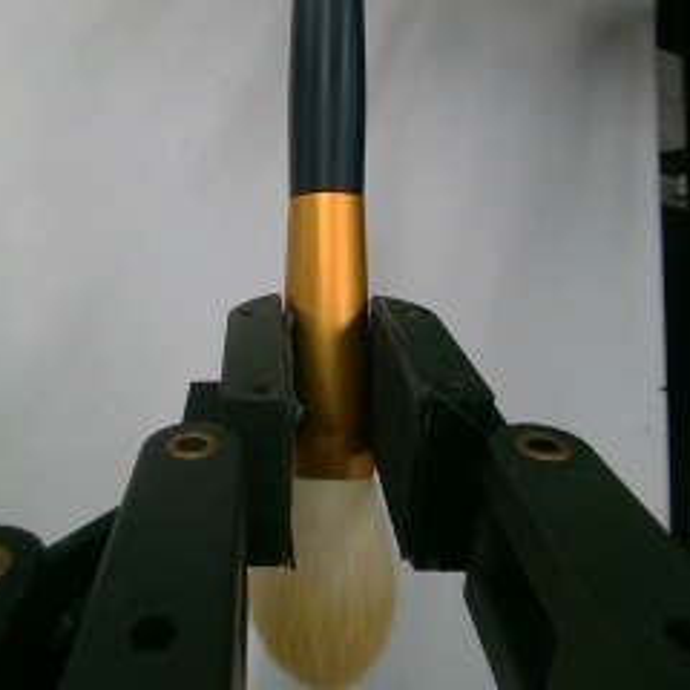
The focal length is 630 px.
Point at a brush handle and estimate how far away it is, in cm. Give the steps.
Pixel: (326, 30)
Edges: (291, 97), (363, 97)
Size in pixels = 363 - 291 = 72 px
True size ≈ 1.0 cm
Distance = focal length * true size / size in pixels = 630 * 1.0 / 72 = 8.8 cm
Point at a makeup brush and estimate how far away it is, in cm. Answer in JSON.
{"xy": [320, 602], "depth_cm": 9.2}
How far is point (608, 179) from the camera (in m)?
0.28
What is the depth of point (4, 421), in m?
0.19
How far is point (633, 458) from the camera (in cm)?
21.7
